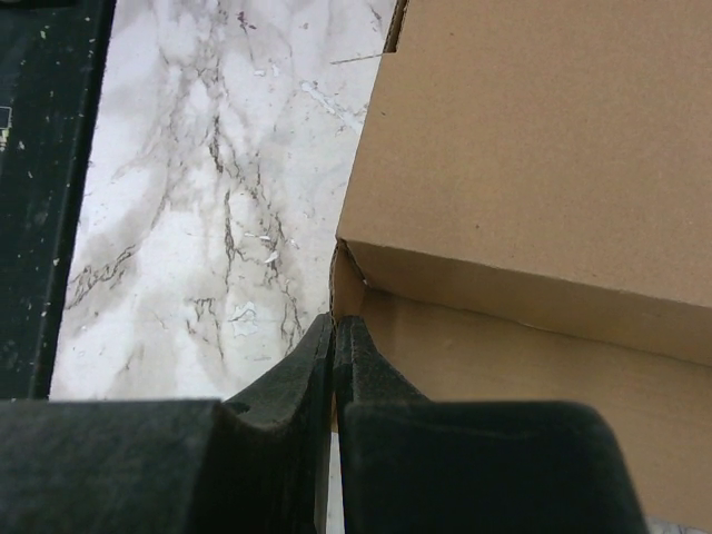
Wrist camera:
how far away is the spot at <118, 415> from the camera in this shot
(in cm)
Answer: roughly 3.3 cm
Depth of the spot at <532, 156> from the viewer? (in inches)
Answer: roughly 4.6 in
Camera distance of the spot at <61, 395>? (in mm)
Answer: roughly 190 mm
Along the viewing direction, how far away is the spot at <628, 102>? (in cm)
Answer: roughly 11.7 cm
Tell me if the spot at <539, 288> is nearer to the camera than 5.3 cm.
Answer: no
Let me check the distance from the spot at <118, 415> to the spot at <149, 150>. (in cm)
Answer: roughly 21.0 cm
